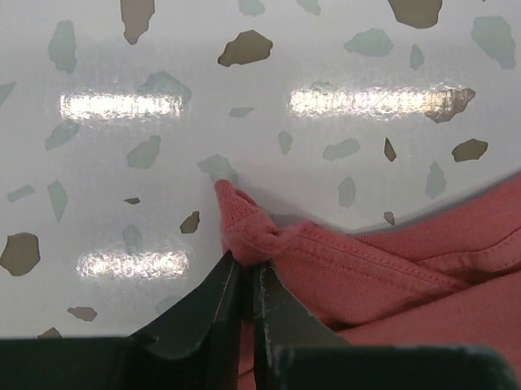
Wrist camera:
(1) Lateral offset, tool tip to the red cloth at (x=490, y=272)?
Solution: Right: 94 mm
